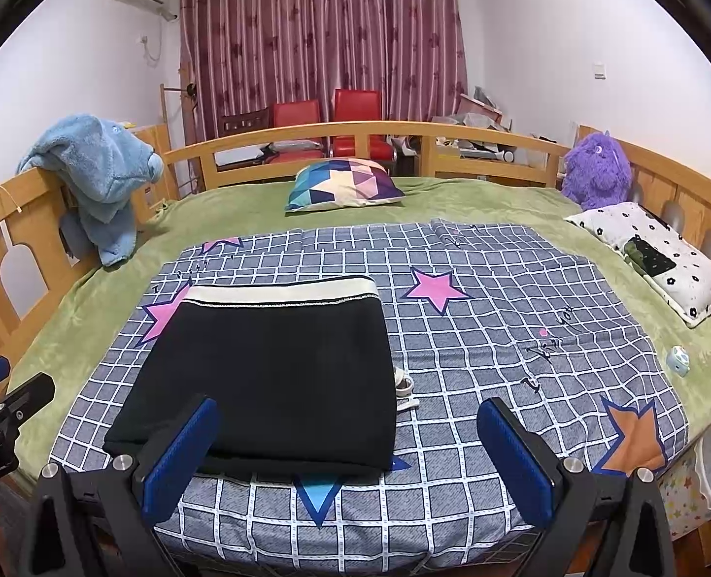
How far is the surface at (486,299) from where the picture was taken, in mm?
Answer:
Looks like 508 mm.
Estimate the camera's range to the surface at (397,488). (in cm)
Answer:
I'd say 24.7 cm.
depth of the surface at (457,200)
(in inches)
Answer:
Roughly 39.4 in.
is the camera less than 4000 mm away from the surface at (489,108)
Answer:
Yes
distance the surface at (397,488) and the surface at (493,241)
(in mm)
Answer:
roughly 632 mm
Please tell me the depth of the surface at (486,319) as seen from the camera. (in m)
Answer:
Estimated at 0.461 m.
